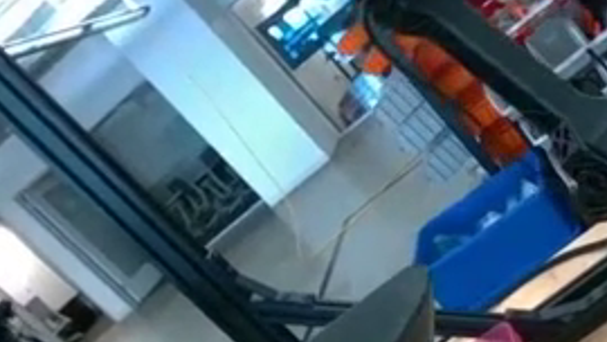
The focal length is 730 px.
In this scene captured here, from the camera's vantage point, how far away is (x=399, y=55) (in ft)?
8.53

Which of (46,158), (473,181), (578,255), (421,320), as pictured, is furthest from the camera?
(473,181)

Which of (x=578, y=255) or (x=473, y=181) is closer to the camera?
(x=578, y=255)

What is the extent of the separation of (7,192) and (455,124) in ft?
12.49

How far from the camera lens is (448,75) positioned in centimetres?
267.1

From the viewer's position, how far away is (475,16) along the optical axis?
2.104 ft

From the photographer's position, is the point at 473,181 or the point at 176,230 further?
the point at 473,181

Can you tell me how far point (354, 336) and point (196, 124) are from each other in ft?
17.88

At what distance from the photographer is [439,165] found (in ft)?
9.21

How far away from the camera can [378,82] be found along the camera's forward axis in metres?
2.80

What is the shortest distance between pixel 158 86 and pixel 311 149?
1150 mm

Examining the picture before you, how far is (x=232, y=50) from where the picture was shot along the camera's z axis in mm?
5310

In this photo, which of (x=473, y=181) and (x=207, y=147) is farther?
(x=207, y=147)

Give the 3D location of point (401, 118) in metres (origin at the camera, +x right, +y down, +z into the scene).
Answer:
(0.380, -0.203, 2.775)

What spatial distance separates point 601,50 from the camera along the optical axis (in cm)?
209.6

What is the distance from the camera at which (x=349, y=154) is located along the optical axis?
17.201 feet

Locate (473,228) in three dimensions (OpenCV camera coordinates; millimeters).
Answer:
(628, 213, 2629)

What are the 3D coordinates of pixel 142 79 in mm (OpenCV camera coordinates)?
(-1092, -646, 5501)

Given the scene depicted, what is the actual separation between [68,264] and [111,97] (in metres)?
1.21

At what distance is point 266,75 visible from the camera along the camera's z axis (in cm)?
530.2

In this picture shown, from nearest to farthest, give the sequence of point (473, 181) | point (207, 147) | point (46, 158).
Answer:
point (46, 158) < point (473, 181) < point (207, 147)

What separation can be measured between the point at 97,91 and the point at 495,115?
3621 mm

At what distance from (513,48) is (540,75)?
35 millimetres
